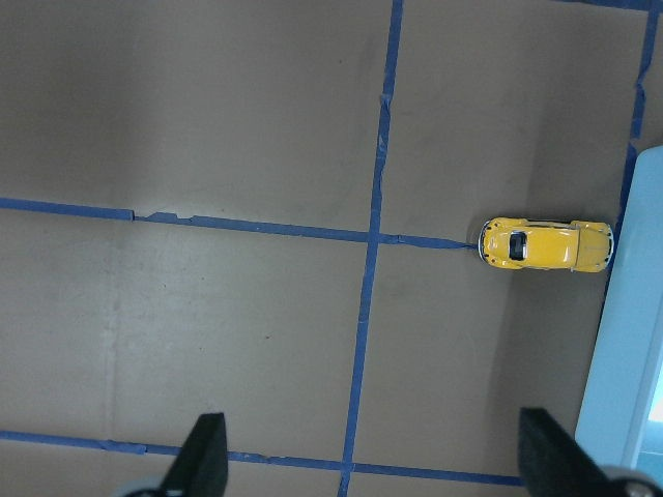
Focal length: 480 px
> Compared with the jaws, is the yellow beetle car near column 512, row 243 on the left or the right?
Right.
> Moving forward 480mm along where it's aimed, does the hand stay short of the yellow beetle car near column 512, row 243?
Nope.
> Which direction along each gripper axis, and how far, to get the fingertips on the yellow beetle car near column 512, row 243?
Right by 150mm, up by 31mm and forward by 285mm.
